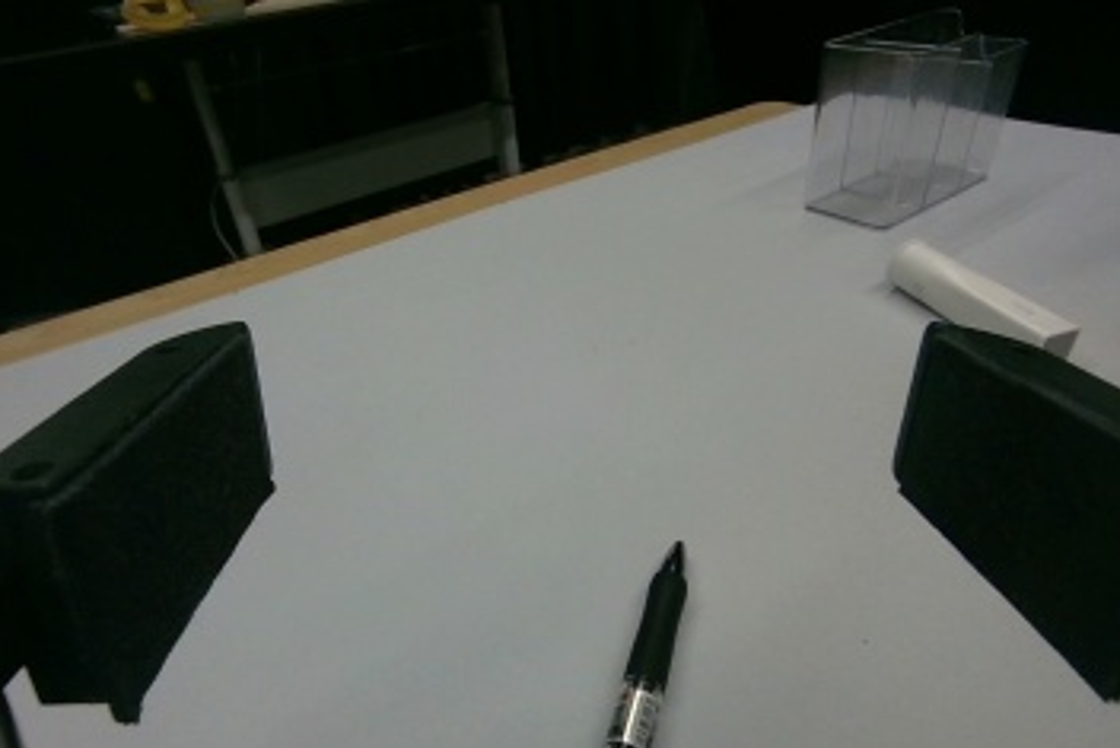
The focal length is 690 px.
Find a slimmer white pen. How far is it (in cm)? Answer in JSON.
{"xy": [972, 300], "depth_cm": 31.4}
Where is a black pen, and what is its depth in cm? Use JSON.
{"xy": [653, 644], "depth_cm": 19.6}
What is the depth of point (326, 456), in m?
0.30
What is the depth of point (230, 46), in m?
1.08
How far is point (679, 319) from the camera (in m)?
0.36
